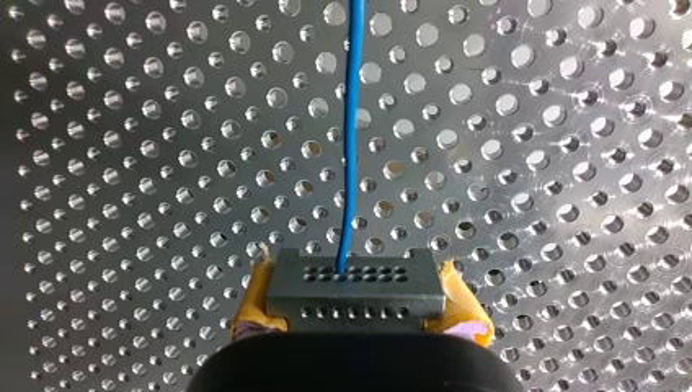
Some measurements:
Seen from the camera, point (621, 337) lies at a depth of 0.24 m.
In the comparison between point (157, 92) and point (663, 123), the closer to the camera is point (663, 123).
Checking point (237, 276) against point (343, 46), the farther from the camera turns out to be point (237, 276).
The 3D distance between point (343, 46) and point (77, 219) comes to 0.17 m.
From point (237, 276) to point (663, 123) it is 0.21 m.
